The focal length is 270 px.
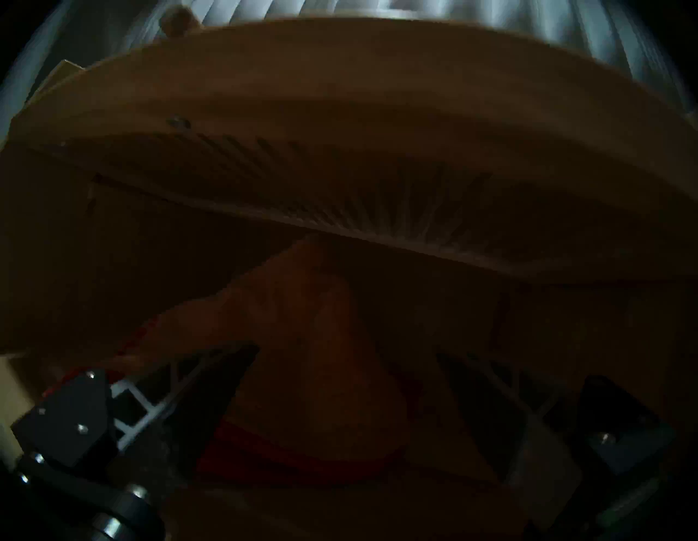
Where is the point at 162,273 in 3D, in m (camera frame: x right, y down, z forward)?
(-0.202, 0.006, 0.275)

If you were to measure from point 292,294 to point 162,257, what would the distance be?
181 mm

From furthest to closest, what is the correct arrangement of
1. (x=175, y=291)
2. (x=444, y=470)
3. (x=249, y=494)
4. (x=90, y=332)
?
(x=175, y=291) > (x=90, y=332) > (x=444, y=470) > (x=249, y=494)

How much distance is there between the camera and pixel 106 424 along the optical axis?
0.136 ft

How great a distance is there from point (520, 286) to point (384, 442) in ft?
0.771

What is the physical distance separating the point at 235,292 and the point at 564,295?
0.259 meters

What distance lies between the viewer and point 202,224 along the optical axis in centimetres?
31.1

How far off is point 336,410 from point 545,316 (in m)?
0.190

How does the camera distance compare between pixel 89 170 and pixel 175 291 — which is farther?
pixel 175 291

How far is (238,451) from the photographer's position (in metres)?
0.122

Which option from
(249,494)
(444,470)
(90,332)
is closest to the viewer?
(249,494)

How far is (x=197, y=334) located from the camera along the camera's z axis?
183 millimetres

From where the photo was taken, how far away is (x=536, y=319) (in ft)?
0.731

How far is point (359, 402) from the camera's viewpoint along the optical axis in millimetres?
155

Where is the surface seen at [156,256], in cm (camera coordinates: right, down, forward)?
(-20.1, -1.3, 26.3)

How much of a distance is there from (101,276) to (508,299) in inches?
16.89

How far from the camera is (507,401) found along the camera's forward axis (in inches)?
2.53

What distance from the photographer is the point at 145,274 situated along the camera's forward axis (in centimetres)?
25.5

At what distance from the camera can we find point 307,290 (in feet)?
0.635

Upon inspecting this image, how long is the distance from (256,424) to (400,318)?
0.244 meters

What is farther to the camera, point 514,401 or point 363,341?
point 363,341

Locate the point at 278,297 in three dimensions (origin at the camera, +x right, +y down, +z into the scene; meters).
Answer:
(-0.049, 0.022, 0.195)

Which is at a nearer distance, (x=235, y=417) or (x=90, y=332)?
(x=235, y=417)
